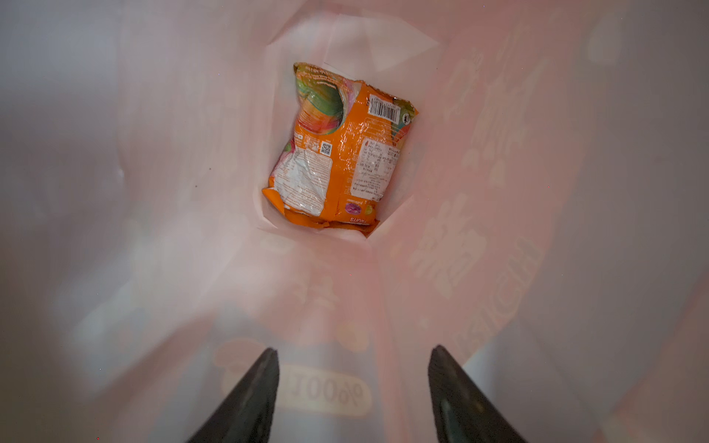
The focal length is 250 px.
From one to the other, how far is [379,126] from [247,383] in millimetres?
245

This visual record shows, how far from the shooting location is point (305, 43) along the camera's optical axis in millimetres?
238

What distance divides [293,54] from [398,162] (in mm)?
148

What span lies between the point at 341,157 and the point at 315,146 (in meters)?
0.028

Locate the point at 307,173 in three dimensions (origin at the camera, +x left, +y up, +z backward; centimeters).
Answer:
(4.9, 4.2, -26.6)

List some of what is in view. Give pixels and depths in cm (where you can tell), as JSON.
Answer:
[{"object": "orange packet", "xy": [337, 148], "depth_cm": 26.4}, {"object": "paper bag", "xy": [499, 238]}]

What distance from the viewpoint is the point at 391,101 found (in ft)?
0.877

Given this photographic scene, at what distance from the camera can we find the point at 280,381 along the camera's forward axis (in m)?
0.158

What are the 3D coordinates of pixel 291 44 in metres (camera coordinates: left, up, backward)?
(0.057, 0.148, -0.231)

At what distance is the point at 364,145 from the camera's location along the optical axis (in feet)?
0.881

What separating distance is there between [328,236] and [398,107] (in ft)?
0.501

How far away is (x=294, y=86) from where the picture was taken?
0.812ft

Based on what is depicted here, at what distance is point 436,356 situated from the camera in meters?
0.088

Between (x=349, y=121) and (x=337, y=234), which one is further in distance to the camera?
(x=337, y=234)

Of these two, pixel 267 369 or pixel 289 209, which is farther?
pixel 289 209

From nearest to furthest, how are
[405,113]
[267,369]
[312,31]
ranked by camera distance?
[267,369] < [312,31] < [405,113]

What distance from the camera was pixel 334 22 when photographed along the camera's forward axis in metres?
0.240

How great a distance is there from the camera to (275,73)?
23.1cm
